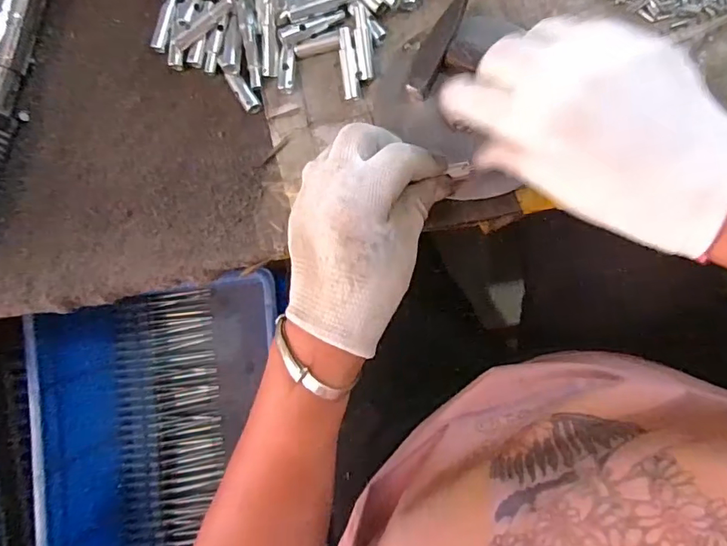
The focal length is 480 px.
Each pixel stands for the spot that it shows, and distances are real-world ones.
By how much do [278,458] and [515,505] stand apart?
0.136m

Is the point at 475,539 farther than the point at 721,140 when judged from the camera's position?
Yes

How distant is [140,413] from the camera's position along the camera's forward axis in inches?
27.14

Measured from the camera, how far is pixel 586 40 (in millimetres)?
198

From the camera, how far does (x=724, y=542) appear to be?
205 millimetres

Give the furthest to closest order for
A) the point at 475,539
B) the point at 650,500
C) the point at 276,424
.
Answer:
the point at 276,424 → the point at 475,539 → the point at 650,500

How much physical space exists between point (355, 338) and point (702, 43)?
0.299m

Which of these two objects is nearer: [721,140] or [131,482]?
[721,140]

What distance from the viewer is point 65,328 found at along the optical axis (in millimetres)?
598

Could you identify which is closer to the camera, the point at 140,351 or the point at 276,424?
the point at 276,424

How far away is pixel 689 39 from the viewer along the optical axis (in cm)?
28.8

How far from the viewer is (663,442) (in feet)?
0.829

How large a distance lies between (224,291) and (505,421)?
0.461 m

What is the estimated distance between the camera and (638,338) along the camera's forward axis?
479mm

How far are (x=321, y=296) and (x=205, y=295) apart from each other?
455 mm

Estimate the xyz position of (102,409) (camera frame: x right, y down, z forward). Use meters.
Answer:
(-0.323, 0.165, 0.648)

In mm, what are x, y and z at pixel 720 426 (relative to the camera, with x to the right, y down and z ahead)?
(196, 83, 258)

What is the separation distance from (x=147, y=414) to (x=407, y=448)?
446 millimetres

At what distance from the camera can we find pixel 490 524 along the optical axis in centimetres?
25.9

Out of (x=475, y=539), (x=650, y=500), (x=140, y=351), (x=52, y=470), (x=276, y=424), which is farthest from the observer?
(x=140, y=351)

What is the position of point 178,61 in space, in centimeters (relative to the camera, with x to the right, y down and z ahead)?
(-13.9, -16.2, 35.6)

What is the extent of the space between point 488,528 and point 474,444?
75 mm

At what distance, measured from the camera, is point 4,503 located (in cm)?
81.0
